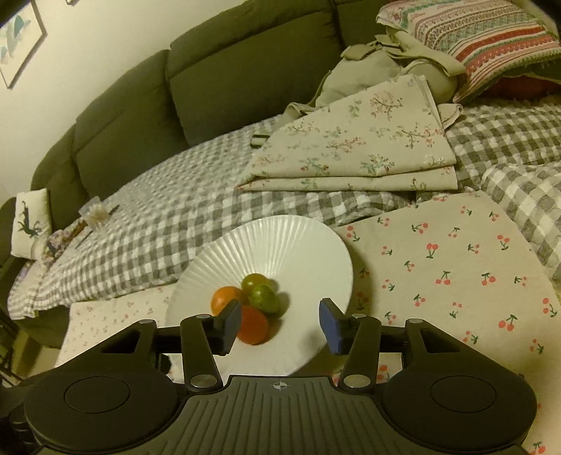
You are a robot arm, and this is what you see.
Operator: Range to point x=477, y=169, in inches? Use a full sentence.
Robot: Seen from the camera, point x=477, y=169 lies at a depth of 9.9 in.
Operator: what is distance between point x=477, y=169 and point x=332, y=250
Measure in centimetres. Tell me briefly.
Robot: The estimated distance from point x=332, y=250 to point x=477, y=169 is 21.9 cm.
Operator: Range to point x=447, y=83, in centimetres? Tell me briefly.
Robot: Point x=447, y=83 is at a depth of 29.8 cm.
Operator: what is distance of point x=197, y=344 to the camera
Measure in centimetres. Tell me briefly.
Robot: The distance from the camera to point x=197, y=344 is 7.4 cm.
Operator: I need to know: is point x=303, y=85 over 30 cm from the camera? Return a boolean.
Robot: True
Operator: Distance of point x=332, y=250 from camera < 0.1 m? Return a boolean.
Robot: False
